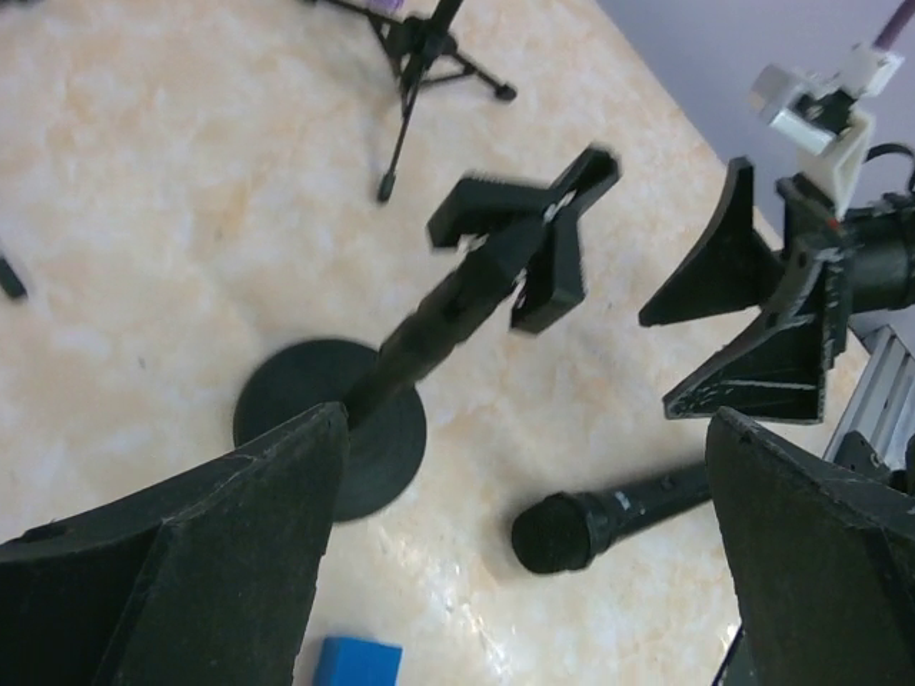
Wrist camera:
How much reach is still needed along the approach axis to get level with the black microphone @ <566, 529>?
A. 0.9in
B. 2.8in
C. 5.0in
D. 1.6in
B.
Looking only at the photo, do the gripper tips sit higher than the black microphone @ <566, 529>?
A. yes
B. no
A.
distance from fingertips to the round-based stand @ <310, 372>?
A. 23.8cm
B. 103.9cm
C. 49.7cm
A.
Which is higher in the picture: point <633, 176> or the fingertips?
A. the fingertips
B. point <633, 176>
B.
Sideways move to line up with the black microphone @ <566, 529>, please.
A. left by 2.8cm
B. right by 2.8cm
B.
